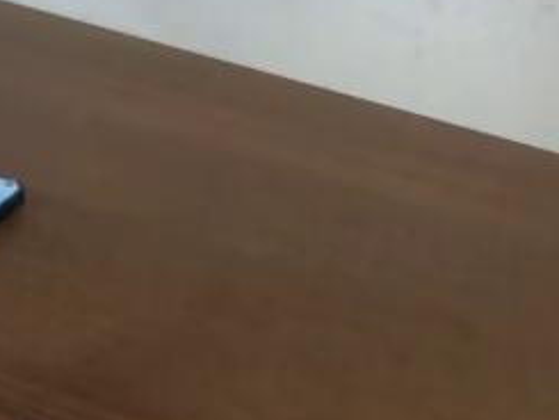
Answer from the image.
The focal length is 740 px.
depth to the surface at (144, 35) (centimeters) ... 67.1
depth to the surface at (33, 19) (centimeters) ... 67.5
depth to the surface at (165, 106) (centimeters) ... 56.8
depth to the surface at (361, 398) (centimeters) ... 33.7
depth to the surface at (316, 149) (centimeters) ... 54.0
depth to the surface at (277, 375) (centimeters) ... 34.4
